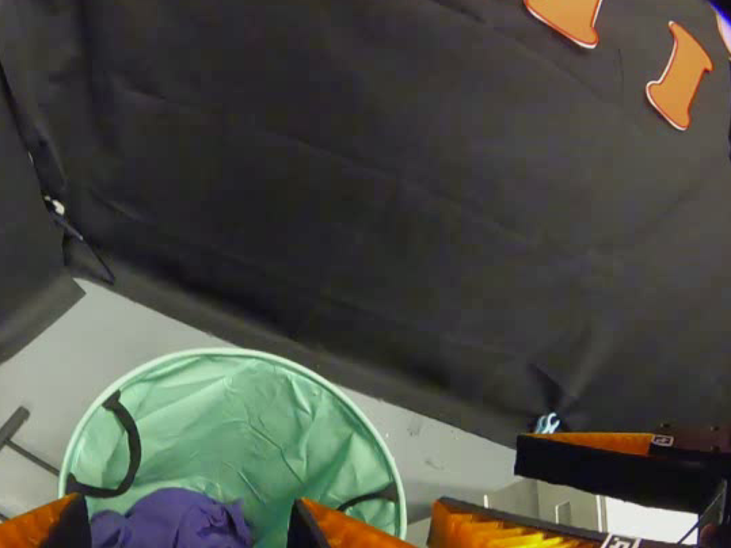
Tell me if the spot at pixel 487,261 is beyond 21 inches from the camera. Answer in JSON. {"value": true}
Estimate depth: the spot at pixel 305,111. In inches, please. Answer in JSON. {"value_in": 25.0}
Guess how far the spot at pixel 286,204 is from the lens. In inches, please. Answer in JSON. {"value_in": 28.9}
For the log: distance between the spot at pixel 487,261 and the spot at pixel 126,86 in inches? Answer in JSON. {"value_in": 28.1}
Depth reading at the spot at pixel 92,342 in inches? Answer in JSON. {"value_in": 26.4}
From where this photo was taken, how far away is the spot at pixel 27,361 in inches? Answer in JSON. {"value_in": 22.7}
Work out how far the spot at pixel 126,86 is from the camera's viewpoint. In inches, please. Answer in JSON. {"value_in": 23.3}
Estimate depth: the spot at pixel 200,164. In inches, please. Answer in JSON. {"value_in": 27.0}
